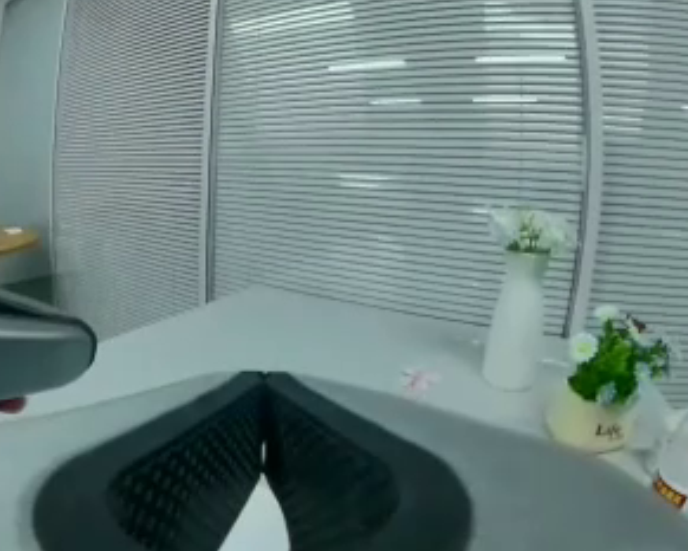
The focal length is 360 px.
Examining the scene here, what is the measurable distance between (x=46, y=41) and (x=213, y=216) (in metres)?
1.632

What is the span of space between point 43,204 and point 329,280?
1662 millimetres

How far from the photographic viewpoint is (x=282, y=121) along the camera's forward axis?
0.994 meters

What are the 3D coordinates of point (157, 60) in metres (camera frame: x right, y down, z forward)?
(-0.698, -0.812, 1.068)

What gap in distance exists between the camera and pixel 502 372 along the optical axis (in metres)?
0.634

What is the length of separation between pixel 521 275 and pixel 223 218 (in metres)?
0.901

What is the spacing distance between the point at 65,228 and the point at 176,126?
92.2 centimetres

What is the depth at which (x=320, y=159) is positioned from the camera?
989 millimetres

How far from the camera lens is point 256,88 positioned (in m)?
0.991

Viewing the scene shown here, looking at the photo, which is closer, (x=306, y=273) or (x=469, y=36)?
(x=469, y=36)

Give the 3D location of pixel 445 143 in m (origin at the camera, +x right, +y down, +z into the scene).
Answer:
(0.270, -0.327, 0.878)

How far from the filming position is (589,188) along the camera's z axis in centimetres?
77.0

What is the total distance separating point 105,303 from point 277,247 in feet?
3.160

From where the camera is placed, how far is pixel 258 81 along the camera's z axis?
98.5 cm

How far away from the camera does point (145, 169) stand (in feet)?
3.895

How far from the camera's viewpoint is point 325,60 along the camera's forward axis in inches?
35.79

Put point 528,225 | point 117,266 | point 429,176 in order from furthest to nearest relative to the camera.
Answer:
point 117,266 → point 429,176 → point 528,225

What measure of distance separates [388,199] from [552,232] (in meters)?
0.476

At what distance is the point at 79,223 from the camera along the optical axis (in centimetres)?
139.1

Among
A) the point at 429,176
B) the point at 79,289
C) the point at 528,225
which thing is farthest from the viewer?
the point at 79,289

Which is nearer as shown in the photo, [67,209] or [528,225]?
[528,225]

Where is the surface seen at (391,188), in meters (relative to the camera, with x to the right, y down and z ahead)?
(0.131, -0.230, 0.949)

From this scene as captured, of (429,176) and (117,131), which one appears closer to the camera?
(429,176)
